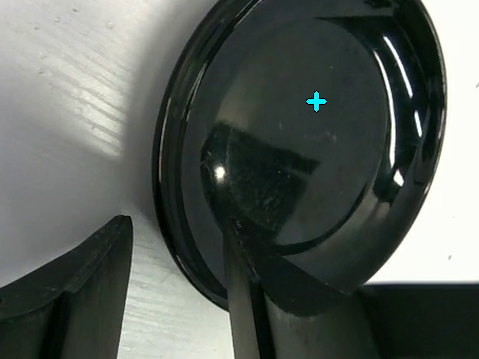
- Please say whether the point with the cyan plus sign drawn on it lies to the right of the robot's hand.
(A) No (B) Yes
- B
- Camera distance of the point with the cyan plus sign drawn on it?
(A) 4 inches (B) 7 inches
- B
